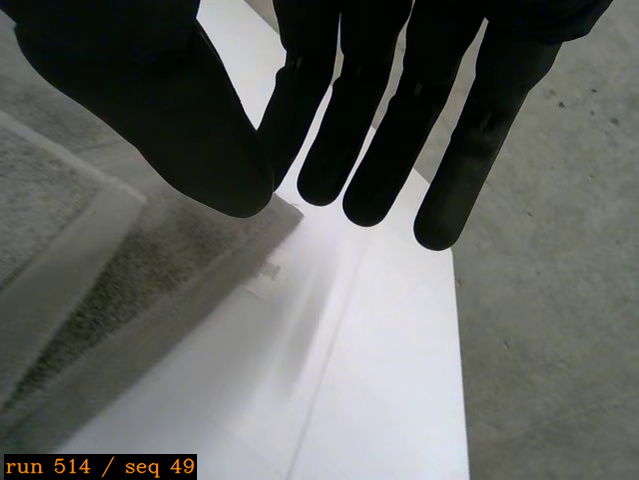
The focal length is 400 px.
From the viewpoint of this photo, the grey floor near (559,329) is 28.4 in away.
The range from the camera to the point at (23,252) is 5.8 in.
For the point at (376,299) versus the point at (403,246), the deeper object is the point at (403,246).
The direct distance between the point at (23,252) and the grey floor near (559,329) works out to 32.3 in.
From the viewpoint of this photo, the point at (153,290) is 7.0 in away.
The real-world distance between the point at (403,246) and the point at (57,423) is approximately 12.9 in.
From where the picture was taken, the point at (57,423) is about 5.0 in away.
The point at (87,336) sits 5.8 in from the camera.
